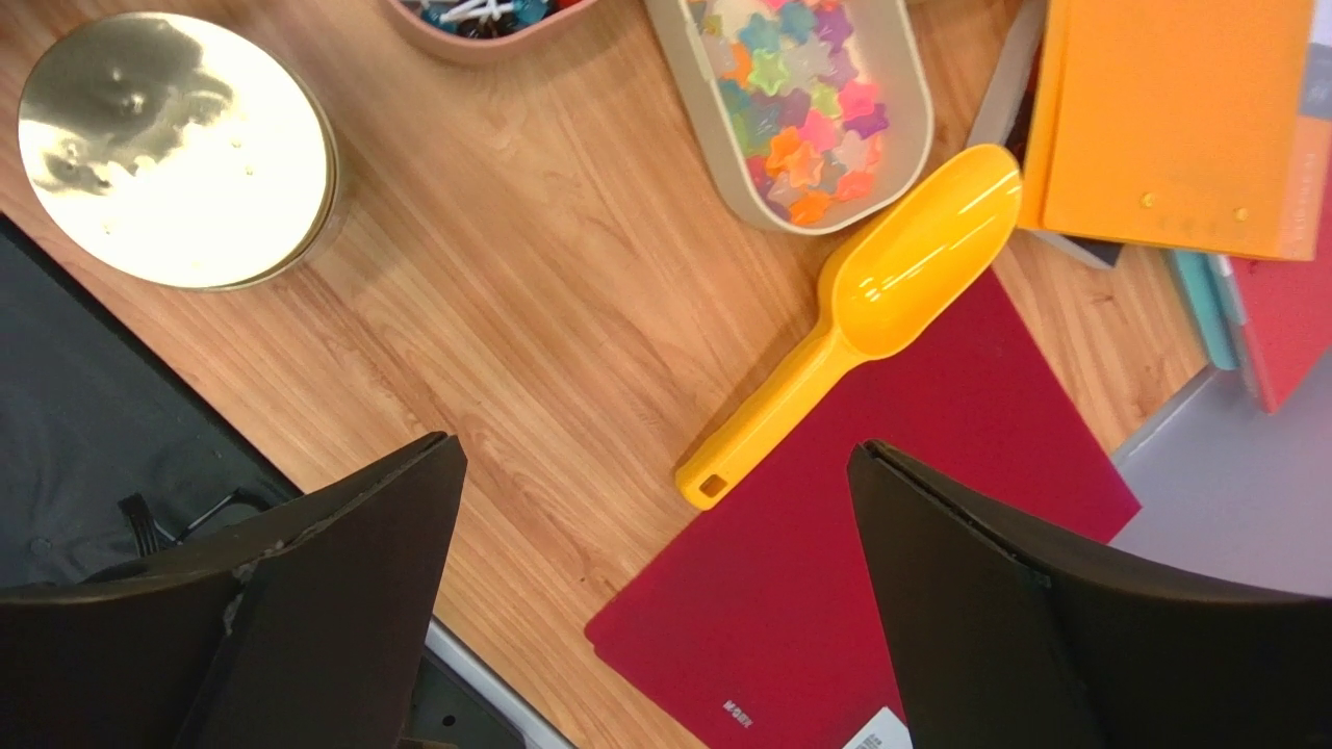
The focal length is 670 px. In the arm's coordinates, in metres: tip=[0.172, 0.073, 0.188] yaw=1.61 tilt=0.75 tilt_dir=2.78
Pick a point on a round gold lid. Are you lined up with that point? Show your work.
Round gold lid: pixel (173, 133)
Going straight down, the gripper lands at: (529, 336)
Offset right in the picture: about -0.116 m
Offset up in the picture: about 0.080 m
Picture right, in the arm's axes = (cos(yaw), sin(yaw)) = (cos(1.61), sin(1.61)) = (-0.039, 0.999)
Picture up, in the arm's axes = (-sin(yaw), cos(yaw)) = (-0.999, -0.039)
Move = offset right * picture right + offset up * picture up = -0.116 * (-0.039, 0.999) + 0.080 * (-0.999, -0.039) = (-0.075, -0.119) m
Goal = tip + move = (0.172, 0.073) + (-0.075, -0.119) = (0.097, -0.046) m
Length of the move = sqrt((-0.075)^2 + (-0.119)^2) = 0.141 m
Lined up (within 0.02 m)? 0.141 >= 0.02, so no
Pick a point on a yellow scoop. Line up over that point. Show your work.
Yellow scoop: pixel (913, 258)
Going straight down, the gripper lands at: (529, 336)
Offset right in the picture: about 0.184 m
Offset up in the picture: about 0.034 m
Picture right, in the arm's axes = (cos(yaw), sin(yaw)) = (cos(1.61), sin(1.61)) = (-0.039, 0.999)
Picture up, in the arm's axes = (-sin(yaw), cos(yaw)) = (-0.999, -0.039)
Move = offset right * picture right + offset up * picture up = 0.184 * (-0.039, 0.999) + 0.034 * (-0.999, -0.039) = (-0.041, 0.182) m
Goal = tip + move = (0.172, 0.073) + (-0.041, 0.182) = (0.131, 0.255) m
Length of the move = sqrt((-0.041)^2 + 0.182^2) = 0.187 m
Lined up before the move (within 0.02 m)? 0.187 >= 0.02, so no
